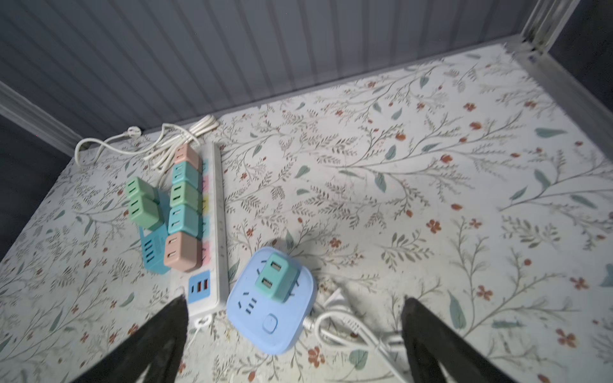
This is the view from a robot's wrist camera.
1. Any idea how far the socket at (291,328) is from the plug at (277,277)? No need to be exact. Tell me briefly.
I'd say 0.06 m.
